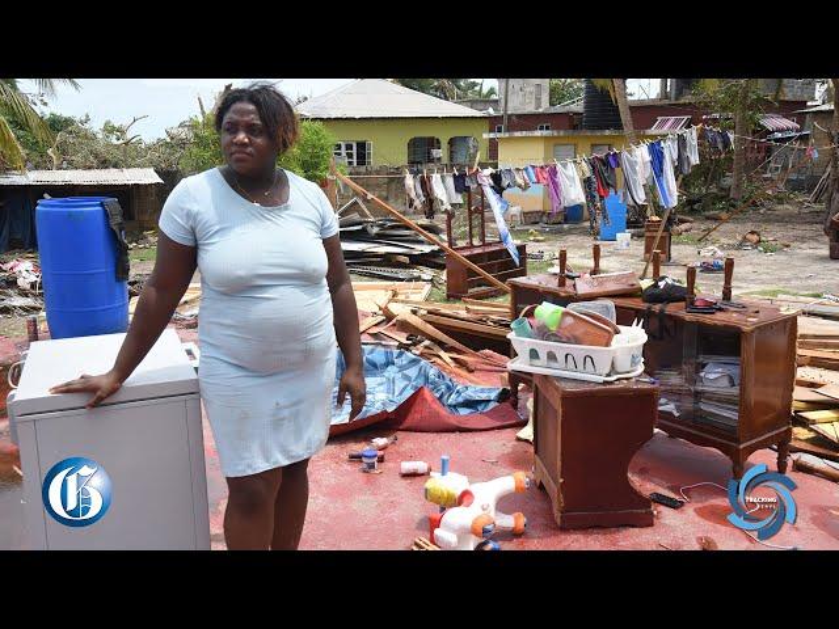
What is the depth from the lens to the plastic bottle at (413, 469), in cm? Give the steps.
Edges: (399, 468), (430, 467)
Actual size parallel to the image plane: about 19.5 cm
Size in pixels = sqrt((430 - 399)^2 + (468 - 467)^2) = 31 px
Focal length: about 760 px
Depth = focal length * actual size / size in pixels = 760 * 19.5 / 31 = 478.1 cm
